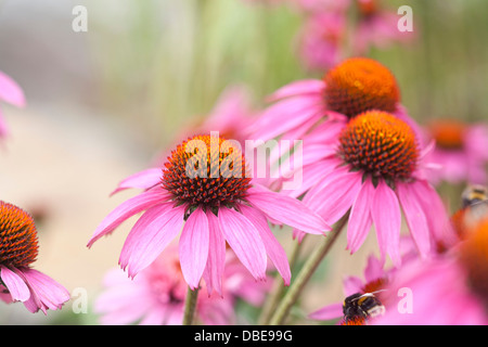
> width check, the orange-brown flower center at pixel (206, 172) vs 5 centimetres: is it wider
nope
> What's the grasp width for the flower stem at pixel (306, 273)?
Roughly 0.5 centimetres.
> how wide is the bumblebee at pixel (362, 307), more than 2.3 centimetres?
nope
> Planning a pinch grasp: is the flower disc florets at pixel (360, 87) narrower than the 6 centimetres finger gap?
yep
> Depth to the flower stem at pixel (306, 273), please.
Somewhere near 34.4 centimetres.
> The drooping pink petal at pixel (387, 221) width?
Something like 1.1 centimetres.
